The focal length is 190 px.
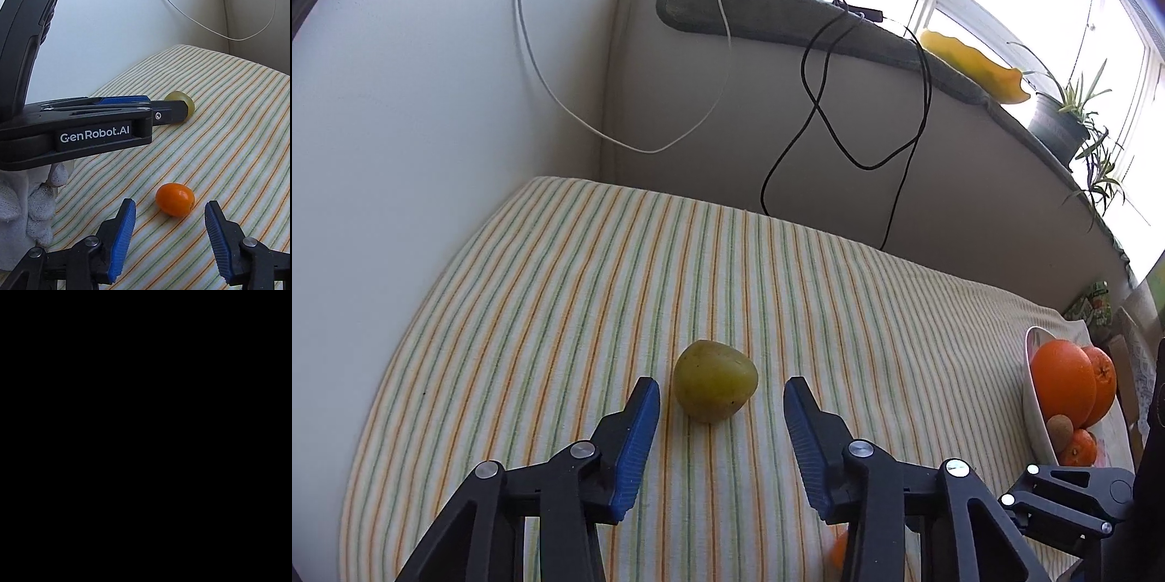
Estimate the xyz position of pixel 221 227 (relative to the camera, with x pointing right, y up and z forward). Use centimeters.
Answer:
(3.5, -3.9, 7.9)

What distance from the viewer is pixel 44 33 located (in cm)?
8.2

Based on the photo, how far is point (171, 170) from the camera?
0.16m

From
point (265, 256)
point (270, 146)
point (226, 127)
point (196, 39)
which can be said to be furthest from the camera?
point (196, 39)

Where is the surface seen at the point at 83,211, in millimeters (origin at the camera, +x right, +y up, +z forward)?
(-55, -58, 158)

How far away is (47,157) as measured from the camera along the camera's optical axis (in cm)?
7.4

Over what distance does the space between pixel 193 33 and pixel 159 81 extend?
19.6 centimetres

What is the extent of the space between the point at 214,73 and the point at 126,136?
0.621 ft

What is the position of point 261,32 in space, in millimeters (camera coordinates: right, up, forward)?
(246, 258, 318)

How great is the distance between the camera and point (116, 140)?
9.0cm

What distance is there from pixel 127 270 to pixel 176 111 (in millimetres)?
130

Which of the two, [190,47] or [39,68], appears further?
[190,47]

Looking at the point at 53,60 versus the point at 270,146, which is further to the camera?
the point at 53,60

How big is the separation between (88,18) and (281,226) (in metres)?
0.33

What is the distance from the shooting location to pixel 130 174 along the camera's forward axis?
16.9cm

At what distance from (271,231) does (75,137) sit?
0.13 metres

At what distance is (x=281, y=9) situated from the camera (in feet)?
0.78

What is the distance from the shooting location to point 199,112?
19.2 centimetres

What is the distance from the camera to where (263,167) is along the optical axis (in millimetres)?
130

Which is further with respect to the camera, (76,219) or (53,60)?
(53,60)

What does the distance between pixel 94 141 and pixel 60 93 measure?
23.1cm

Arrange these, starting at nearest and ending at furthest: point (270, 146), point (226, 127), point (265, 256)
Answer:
point (265, 256)
point (270, 146)
point (226, 127)

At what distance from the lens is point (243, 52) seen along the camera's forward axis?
1.305 feet
